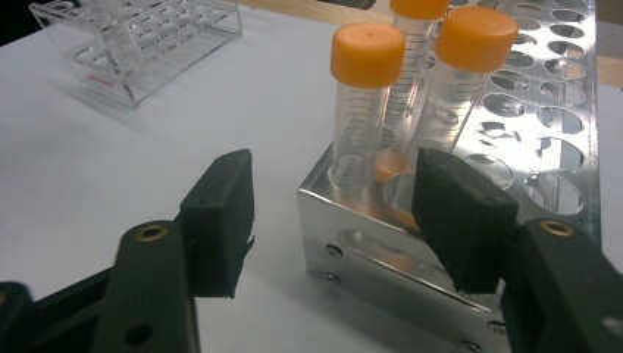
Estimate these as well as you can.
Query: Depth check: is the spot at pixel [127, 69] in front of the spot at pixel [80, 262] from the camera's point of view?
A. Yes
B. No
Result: B.
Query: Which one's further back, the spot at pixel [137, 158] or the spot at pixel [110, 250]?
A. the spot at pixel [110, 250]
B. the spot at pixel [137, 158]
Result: B.
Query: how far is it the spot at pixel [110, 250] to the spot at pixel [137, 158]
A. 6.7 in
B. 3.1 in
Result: B.
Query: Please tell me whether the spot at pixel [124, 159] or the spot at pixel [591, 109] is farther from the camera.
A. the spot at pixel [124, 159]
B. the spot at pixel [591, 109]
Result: A.
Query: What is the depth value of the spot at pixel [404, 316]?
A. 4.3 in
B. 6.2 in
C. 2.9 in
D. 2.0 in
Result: B.
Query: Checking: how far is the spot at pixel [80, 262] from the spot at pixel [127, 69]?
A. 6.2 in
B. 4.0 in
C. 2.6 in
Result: A.
